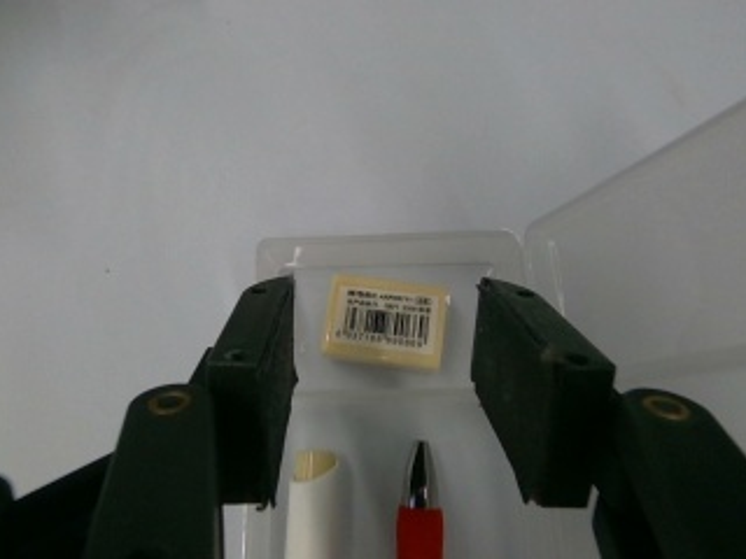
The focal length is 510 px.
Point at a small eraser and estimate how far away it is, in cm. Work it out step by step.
Location: (385, 315)
Endpoints: (326, 313), (444, 330)
Size in pixels = sqrt((444 - 326)^2 + (330 - 313)^2) = 119 px
Physical size: about 3.2 cm
Distance = focal length * physical size / size in pixels = 510 * 3.2 / 119 = 13.7 cm
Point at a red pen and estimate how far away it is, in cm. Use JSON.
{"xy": [420, 513], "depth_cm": 12.3}
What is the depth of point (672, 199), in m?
0.14
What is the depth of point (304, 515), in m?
0.12
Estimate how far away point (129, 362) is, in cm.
15.4
